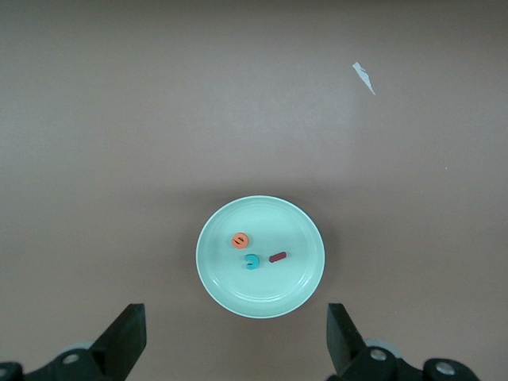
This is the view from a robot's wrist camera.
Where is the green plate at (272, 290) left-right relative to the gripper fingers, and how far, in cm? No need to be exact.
4 cm right

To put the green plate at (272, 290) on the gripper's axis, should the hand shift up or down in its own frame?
down

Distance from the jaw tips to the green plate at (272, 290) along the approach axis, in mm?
324 mm

